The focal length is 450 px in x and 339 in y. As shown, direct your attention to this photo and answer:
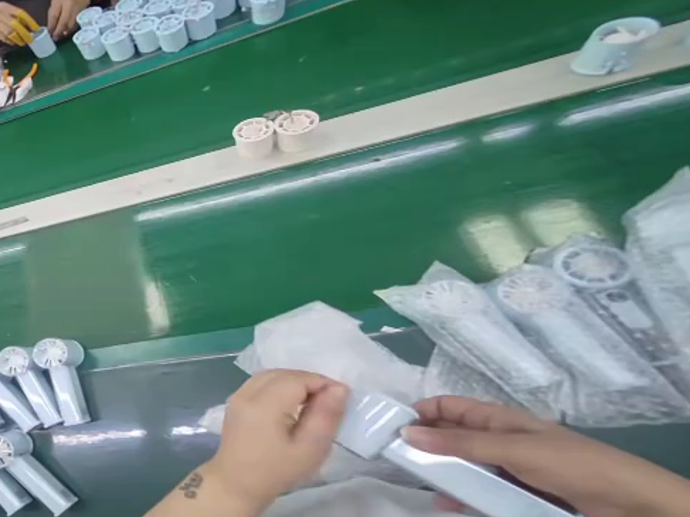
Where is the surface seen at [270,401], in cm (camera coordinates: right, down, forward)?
(-4.2, 13.0, 32.3)

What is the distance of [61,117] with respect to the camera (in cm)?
78.3

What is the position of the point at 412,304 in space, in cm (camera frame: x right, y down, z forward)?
(6.6, 6.7, 60.2)

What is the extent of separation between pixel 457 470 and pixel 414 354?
248 mm

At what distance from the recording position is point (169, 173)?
71.6 centimetres

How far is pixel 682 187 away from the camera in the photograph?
0.591 meters

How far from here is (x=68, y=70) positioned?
906 millimetres

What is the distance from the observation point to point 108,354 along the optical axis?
1.858 feet

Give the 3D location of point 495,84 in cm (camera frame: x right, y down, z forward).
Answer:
(16.4, -29.6, 80.2)

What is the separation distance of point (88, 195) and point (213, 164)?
21.8cm

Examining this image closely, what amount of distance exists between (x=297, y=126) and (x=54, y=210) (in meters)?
0.414

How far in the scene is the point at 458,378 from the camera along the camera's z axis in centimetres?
61.0

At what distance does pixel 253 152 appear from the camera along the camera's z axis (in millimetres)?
731

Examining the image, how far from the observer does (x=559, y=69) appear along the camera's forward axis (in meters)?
0.820

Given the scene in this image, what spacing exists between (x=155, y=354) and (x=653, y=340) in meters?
0.491

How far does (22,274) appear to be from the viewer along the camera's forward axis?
2.030 ft
